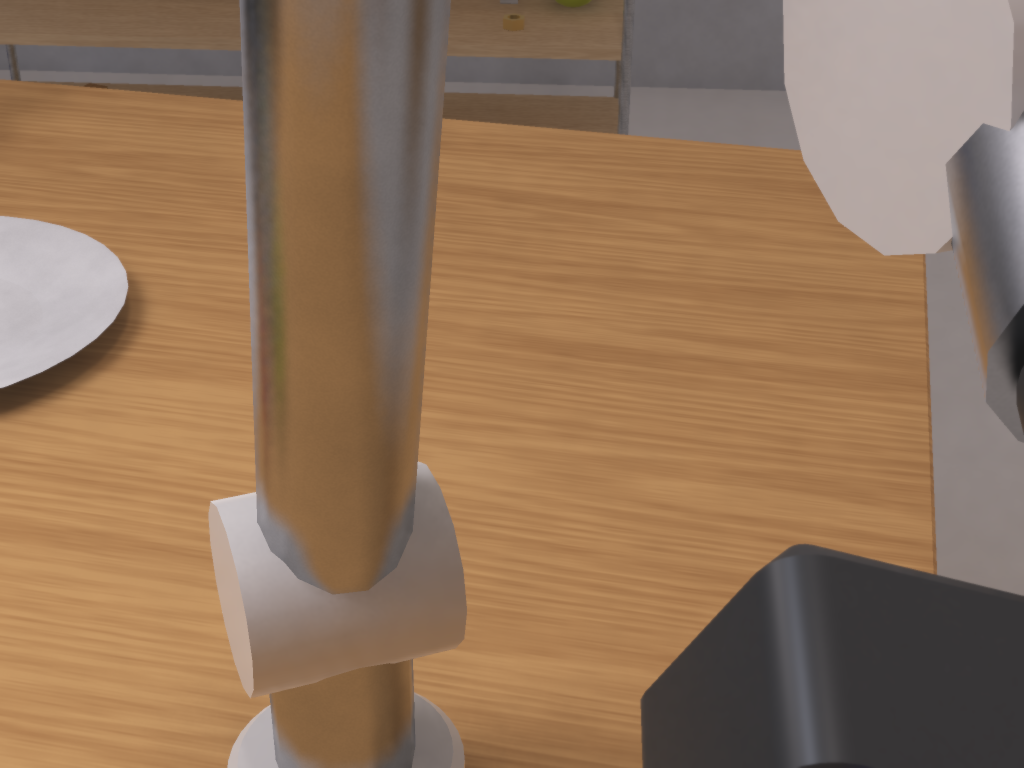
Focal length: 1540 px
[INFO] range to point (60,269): 92 centimetres.
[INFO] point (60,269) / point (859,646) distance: 84 centimetres.
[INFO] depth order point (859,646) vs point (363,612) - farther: Point (363,612).
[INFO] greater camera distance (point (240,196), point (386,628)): Point (240,196).
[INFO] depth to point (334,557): 46 centimetres.
